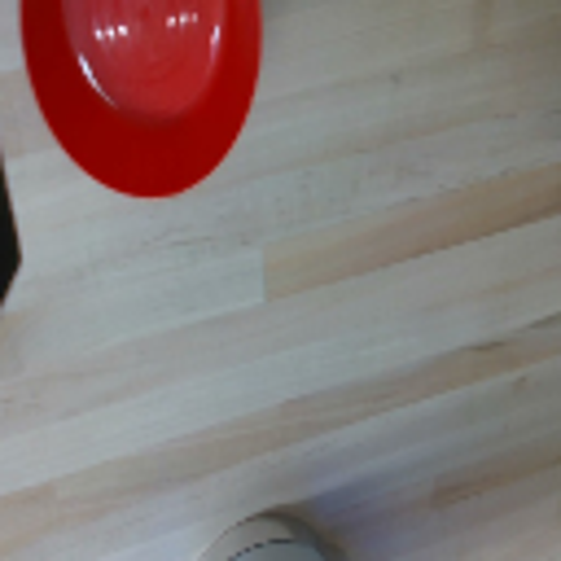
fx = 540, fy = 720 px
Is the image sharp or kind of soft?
It's fairly soft and low-resolution, with fine detail looking blurry.
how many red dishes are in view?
There is one red dish.
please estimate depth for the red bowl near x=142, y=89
In camera coordinates, the red bowl near x=142, y=89 has a depth of 0.302 m.
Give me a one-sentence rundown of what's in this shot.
A shiny red dish sits on a pale wood-plank surface, with a dark object cut off at the left edge and a rounded light-coloured object partly visible at the bottom.
